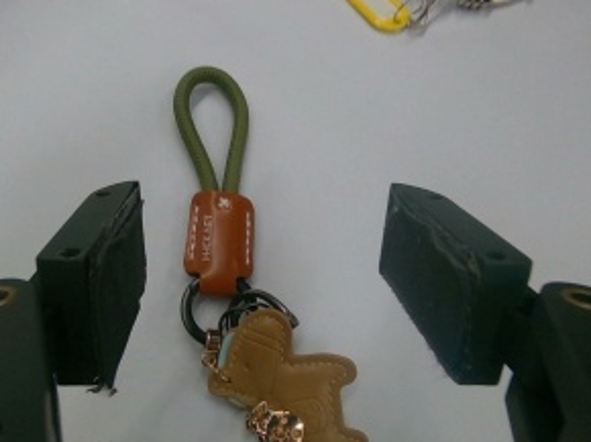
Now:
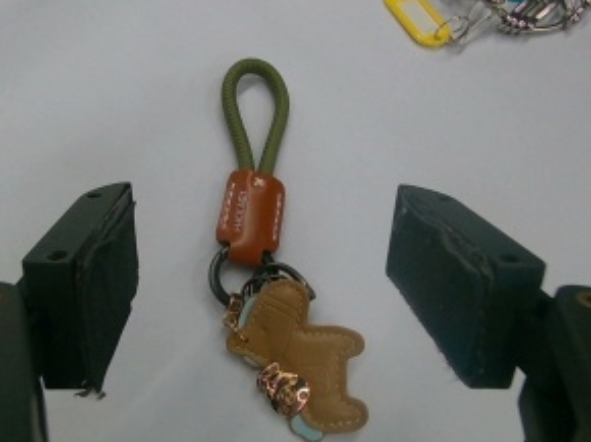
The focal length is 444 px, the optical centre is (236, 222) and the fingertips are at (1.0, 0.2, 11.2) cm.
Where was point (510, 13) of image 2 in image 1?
out of view
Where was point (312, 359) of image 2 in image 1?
[303, 392]
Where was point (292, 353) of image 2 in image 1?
[280, 388]
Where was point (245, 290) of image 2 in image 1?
[222, 323]
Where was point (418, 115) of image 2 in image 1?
[387, 106]
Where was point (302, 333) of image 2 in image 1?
[288, 365]
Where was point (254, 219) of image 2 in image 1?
[223, 244]
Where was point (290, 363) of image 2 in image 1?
[279, 400]
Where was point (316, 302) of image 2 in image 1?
[301, 328]
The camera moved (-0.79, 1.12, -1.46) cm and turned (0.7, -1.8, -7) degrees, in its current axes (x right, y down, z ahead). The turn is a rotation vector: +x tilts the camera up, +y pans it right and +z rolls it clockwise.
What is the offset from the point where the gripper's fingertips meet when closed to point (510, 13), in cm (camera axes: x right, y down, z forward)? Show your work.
Same point in image 1: out of view, so can't triangulate
Depth ≈ 24.4 cm
Right of the camera ≈ 15.2 cm
Down from the camera ≈ -11.7 cm
Offset = (right, down, depth) - fingertips = (15.2, -11.7, 24.4) - (1.0, 0.2, 11.2) = (14.2, -11.9, 13.2) cm
Would closing now pinch that exact spot? no
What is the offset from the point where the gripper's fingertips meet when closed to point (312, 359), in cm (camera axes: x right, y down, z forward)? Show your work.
Same point in image 1: (303, 392)
Lens distortion: small
Corrected for the turn = (303, 392) rotated by (-0.7, 1.8, 7) degrees = (296, 407)
Shift in y = 407 - 359 = 48 px
Pixels from centre = 407 - 222 = 185 px
Depth = (focal length * move down - pixels from centre * move ahead) / shift = (444 * 1.12 - 185 * (-1.46)) / 48 = (497.28 - (-270.1)) / 48 = 767.38 / 48 = 16.0 cm
Right of the camera = (x - centre x) * depth / focal length = (312 - 236) * 16.0 / 444 = 2.7 cm
Down from the camera = (y - centre y) * depth / focal length = (359 - 222) * 16.0 / 444 = 4.9 cm
Offset = (right, down, depth) - fingertips = (2.7, 4.9, 16.0) - (1.0, 0.2, 11.2) = (1.7, 4.7, 4.8) cm
Would closing now pinch that exact spot? no
